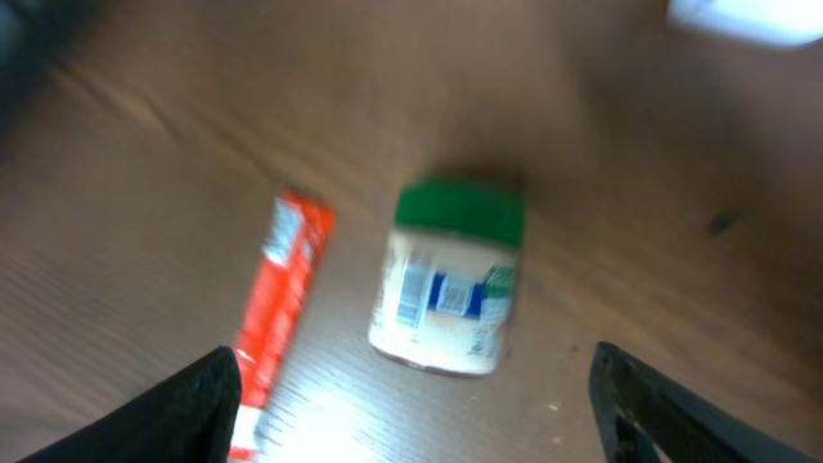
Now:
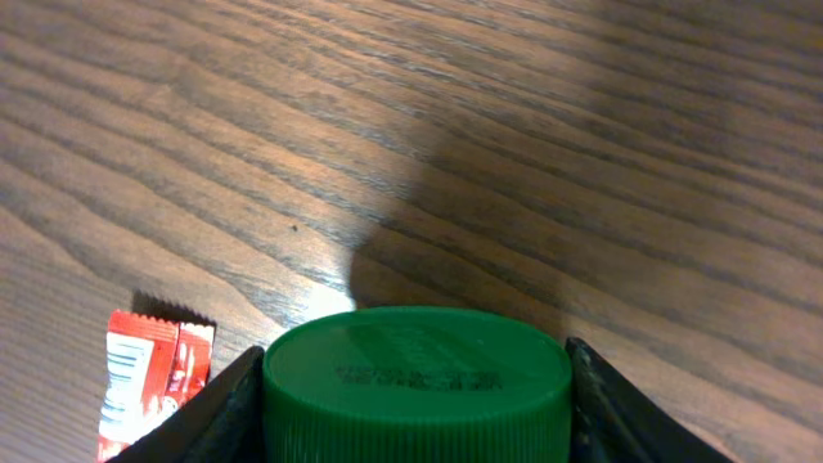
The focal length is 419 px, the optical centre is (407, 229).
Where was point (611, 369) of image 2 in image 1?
on the gripper
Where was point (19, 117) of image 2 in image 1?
[245, 95]
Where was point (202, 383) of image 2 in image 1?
[324, 242]
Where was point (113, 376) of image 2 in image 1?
[279, 228]
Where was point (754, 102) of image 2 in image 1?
[606, 133]
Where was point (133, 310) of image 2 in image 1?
[288, 201]
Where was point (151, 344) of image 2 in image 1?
[302, 215]
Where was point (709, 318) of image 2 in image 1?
[585, 227]
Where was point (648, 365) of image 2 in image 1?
[557, 248]
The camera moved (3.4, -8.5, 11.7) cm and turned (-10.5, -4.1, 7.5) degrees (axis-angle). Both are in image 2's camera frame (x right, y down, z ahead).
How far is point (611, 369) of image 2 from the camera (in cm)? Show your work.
Same point in image 1: it moves with the camera, so can't triangulate
Estimated depth ≈ 7.7 cm
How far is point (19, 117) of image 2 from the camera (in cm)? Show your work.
Same point in image 1: (245, 95)
Lens distortion: small
Without the rotation = (245, 95) rotated by (10.5, 4.1, -7.5) degrees = (246, 32)
Parallax in x = 246 - 19 = 227 px
Pixels from centre = 246 - 407 = -161 px
Depth = (focal length × move right - pixels from centre × move ahead) / parallax = (419 × 3.4 - (-161) × 11.7) / 227 = (1424.6 - (-1883.7)) / 227 = 3308.3 / 227 = 14.6 cm
